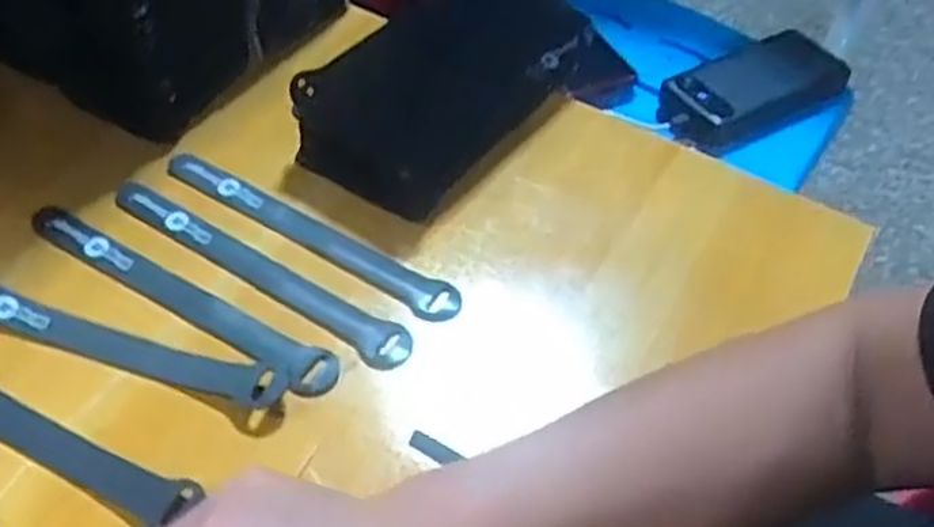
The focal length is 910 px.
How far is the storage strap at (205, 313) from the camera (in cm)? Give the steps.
Edges: (32, 222), (334, 384)
Actual size ≈ 17.8 cm
Apparent size = √((334 − 32)² + (384 − 222)²) = 343 px
Distance from the camera = focal length × actual size ÷ apparent size = 910 × 17.8 ÷ 343 = 47.2 cm
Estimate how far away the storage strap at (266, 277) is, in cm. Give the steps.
Edges: (115, 199), (408, 359)
Actual size ≈ 17.9 cm
Apparent size = √((408 − 115)² + (359 − 199)²) = 334 px
Distance from the camera = focal length × actual size ÷ apparent size = 910 × 17.9 ÷ 334 = 48.8 cm
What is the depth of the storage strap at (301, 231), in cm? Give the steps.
Edges: (168, 166), (459, 312)
Actual size ≈ 18.3 cm
Apparent size = √((459 − 168)² + (312 − 166)²) = 326 px
Distance from the camera = focal length × actual size ÷ apparent size = 910 × 18.3 ÷ 326 = 51.1 cm
